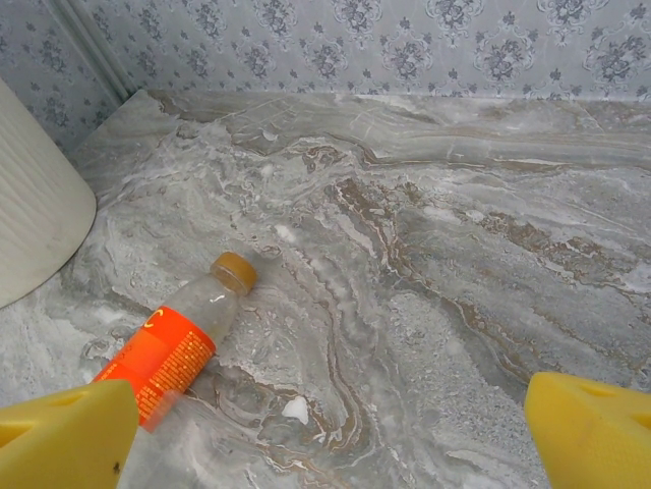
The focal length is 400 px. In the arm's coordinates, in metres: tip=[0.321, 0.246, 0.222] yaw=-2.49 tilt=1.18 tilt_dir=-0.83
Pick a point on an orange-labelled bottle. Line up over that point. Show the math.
Orange-labelled bottle: at (168, 357)
Where the gripper would land: below the image
Error right in the image ≈ -0.154 m
Error up in the image ≈ 0.098 m
Image right, in the arm's axes = (cos(yaw), sin(yaw)) = (cos(-2.49), sin(-2.49)) = (-0.795, -0.606)
Image up, in the arm's axes = (-sin(yaw), cos(yaw)) = (0.606, -0.795)
Move = error right * image right + error up * image up = -0.154 * (-0.795, -0.606) + 0.098 * (0.606, -0.795) = (0.182, 0.015) m
New position = tip + move = (0.321, 0.246) + (0.182, 0.015) = (0.503, 0.261) m
Length of the move = sqrt(0.182^2 + 0.015^2) = 0.183 m
Lined up before moving (within 0.02 m)? 0.183 >= 0.02, so no
